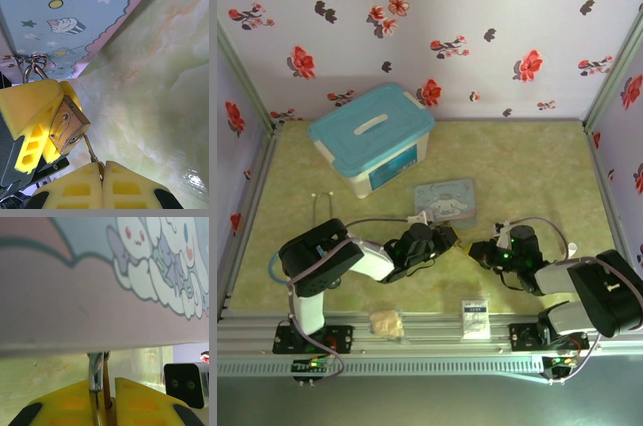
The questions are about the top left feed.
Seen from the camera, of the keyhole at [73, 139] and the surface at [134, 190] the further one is the keyhole at [73, 139].
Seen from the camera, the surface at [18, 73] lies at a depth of 5.9 inches.
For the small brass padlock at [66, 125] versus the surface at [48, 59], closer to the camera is the small brass padlock at [66, 125].
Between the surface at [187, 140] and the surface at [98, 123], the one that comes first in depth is the surface at [187, 140].
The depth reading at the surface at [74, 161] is 10.0 inches.
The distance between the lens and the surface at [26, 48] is 4.1 inches.
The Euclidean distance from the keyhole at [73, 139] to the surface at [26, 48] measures 2.6 inches.
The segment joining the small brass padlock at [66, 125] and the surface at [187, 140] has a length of 2.7 inches.
